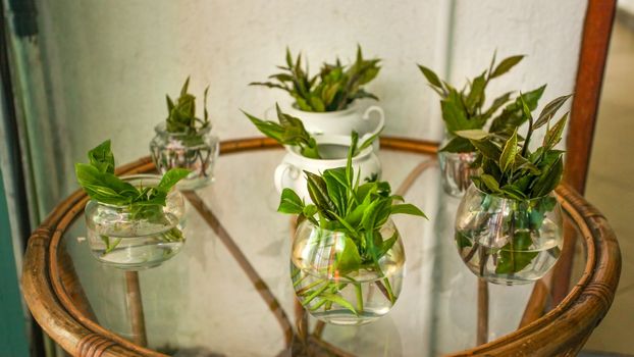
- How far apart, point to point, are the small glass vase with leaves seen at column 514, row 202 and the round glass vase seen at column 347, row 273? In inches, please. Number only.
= 6.8
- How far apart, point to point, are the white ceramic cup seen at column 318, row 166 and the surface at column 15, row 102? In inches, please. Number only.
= 16.1
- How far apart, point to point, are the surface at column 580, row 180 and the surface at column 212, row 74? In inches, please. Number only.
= 19.1
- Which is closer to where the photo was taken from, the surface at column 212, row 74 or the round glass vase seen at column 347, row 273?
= round glass vase seen at column 347, row 273
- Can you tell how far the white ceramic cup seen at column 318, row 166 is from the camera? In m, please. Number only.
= 1.084
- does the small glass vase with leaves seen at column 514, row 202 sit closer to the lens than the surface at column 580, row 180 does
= yes
